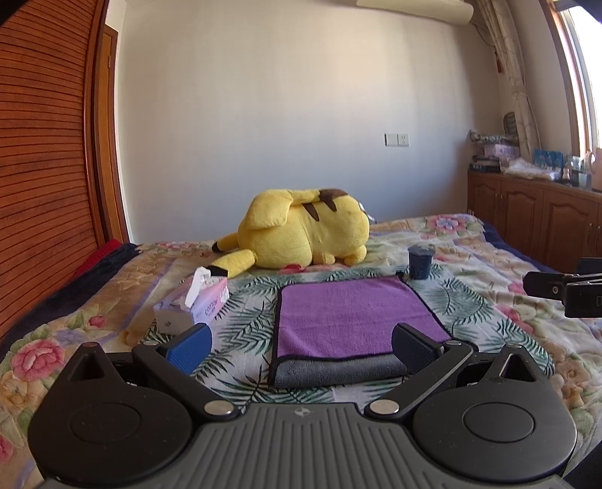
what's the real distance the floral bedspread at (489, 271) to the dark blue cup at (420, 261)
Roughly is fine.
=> Around 0.26m, point to point.
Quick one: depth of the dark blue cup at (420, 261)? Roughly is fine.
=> 0.60m or so.
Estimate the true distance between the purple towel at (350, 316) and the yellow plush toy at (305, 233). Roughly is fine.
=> Straight line: 0.34m.
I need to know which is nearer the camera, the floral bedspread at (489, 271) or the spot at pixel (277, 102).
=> That would be the floral bedspread at (489, 271).
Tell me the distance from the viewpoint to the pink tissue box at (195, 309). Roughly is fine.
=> 0.43m.
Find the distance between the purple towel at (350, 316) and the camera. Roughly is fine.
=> The depth is 0.48m.
